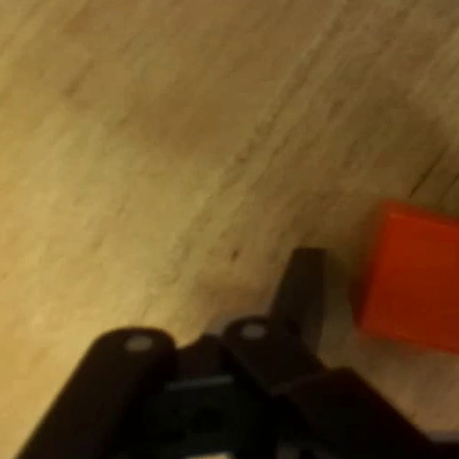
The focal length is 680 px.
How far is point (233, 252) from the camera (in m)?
0.158
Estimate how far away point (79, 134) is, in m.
0.150
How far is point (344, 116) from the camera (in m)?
0.150
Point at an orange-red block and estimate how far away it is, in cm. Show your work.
Position in the image: (447, 269)
Opposite edges: (425, 345), (458, 219)
Size in pixels = sqrt((458 - 425)^2 + (345 - 219)^2) = 130 px
Actual size ≈ 2.8 cm
Distance from the camera = focal length * actual size / size in pixels = 680 * 2.8 / 130 = 14.6 cm
